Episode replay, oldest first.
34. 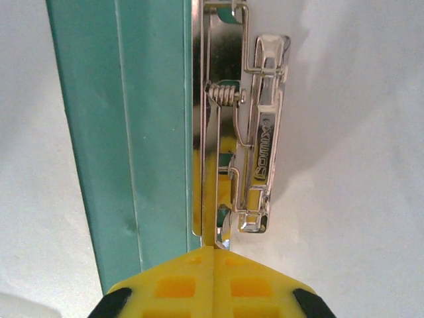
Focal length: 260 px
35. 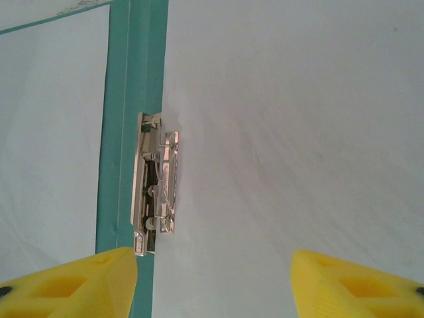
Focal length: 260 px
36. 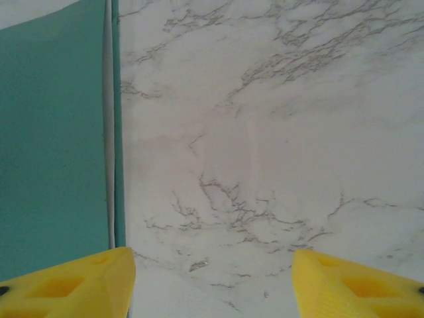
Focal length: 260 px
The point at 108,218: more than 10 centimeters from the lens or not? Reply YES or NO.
YES
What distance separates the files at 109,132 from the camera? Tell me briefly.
It's about 22.4 centimeters away.
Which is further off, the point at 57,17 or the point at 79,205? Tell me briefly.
The point at 57,17, by depth.
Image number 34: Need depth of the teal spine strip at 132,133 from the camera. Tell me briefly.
Depth: 8.7 centimeters.
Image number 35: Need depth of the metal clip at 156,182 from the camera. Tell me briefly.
It's roughly 18.5 centimeters from the lens.
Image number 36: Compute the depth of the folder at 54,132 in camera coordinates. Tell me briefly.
It's roughly 25.0 centimeters from the lens.
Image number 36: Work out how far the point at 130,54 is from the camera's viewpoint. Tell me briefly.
It's about 22.9 centimeters away.
